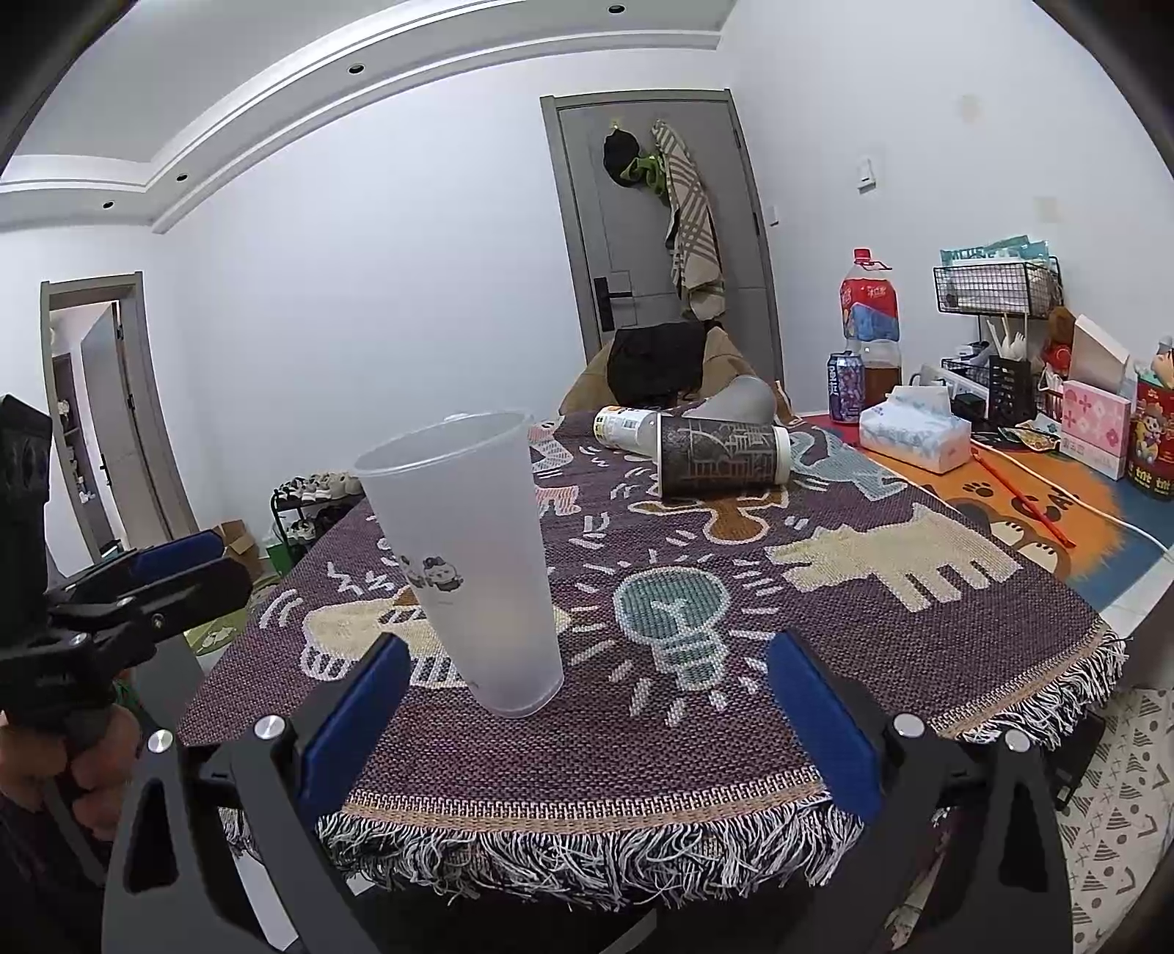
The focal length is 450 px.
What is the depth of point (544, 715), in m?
0.229
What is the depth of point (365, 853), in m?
0.144
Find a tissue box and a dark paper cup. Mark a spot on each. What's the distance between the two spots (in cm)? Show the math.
Tissue box: at (910, 432), depth: about 44.2 cm
Dark paper cup: at (706, 459), depth: about 43.2 cm
Offset across the image: about 28.1 cm
Depth offset = 44.2 - 43.2 = 1.0 cm
Straight-line distance = sqrt(offset across the image^2 + depth offset^2) = sqrt(28.1^2 + 1.0^2) = 28.1 cm
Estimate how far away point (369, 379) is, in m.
1.903
